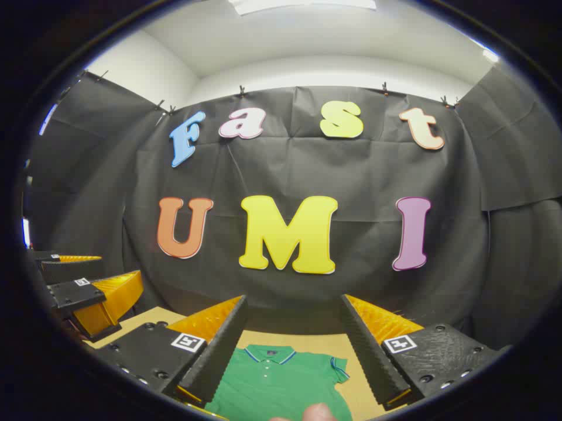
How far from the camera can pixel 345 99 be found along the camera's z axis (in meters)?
0.774

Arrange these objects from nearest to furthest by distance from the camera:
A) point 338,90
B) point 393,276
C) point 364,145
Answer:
point 393,276, point 364,145, point 338,90

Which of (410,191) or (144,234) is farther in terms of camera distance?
(144,234)

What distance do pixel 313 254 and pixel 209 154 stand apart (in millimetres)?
687

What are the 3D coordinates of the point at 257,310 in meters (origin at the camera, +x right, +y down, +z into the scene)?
(-0.096, 0.427, 0.614)

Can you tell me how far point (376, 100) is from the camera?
74.9 cm

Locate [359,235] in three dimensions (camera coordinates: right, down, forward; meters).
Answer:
(0.274, 0.098, 0.607)

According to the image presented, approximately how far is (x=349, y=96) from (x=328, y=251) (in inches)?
35.07

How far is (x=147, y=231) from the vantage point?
742mm

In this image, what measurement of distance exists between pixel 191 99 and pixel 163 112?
0.327 metres

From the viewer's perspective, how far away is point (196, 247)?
69.3 cm

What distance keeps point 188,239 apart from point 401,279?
0.870m

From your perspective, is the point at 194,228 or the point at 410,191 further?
the point at 194,228

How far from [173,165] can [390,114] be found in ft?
3.789

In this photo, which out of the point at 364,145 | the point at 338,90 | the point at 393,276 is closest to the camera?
the point at 393,276

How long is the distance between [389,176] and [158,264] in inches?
43.09

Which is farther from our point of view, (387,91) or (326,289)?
(387,91)

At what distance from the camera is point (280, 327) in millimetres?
609

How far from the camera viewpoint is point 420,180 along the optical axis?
60.4 cm

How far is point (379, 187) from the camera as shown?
64.5cm

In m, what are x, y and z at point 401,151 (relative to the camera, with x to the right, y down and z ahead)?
(0.518, -0.299, 0.657)

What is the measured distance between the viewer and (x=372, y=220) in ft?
2.007

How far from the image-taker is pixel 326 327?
59.1 cm
